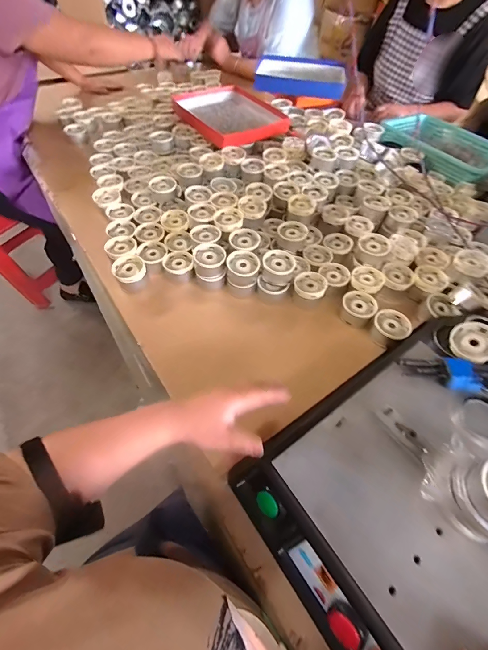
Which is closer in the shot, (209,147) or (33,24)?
(209,147)

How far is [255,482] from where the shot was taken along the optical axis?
0.43m

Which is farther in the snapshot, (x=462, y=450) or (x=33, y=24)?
(x=33, y=24)

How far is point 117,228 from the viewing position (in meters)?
0.72

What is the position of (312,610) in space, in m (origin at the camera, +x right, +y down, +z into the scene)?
(0.085, 0.353, 0.365)

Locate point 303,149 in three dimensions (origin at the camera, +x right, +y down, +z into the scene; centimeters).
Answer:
(17.4, -51.9, 87.1)

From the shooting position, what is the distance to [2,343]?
1.43 m

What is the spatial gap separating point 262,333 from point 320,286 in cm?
16.5

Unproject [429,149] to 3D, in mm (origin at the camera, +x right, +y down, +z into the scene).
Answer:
(591, -558, 938)

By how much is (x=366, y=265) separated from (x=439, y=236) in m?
0.22

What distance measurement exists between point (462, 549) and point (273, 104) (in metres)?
1.30

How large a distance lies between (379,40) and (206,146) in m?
0.96

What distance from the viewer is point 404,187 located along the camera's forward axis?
0.84 metres

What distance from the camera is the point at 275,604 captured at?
37.2 cm

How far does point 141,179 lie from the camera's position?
2.773 feet

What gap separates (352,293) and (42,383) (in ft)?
4.41

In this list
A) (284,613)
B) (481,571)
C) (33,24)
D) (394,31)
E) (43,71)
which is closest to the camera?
(481,571)

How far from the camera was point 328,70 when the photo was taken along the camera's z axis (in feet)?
3.87

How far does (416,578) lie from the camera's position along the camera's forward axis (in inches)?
13.03

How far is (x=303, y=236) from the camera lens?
67.9 cm

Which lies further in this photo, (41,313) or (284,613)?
(41,313)

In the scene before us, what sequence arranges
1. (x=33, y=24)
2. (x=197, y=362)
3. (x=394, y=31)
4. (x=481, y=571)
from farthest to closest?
(x=394, y=31), (x=33, y=24), (x=197, y=362), (x=481, y=571)

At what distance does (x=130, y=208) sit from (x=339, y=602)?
858 millimetres
